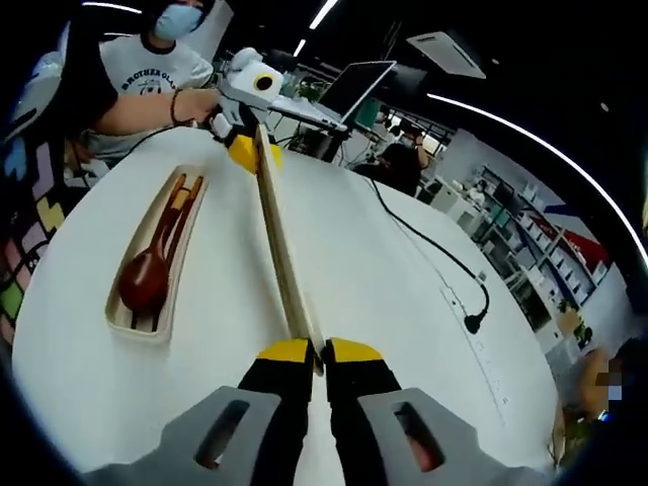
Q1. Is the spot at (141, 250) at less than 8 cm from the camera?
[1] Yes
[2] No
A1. [2] No

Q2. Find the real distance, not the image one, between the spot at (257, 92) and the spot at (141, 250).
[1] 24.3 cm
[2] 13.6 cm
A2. [1] 24.3 cm

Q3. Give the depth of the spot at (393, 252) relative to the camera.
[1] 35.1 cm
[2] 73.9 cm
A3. [1] 35.1 cm

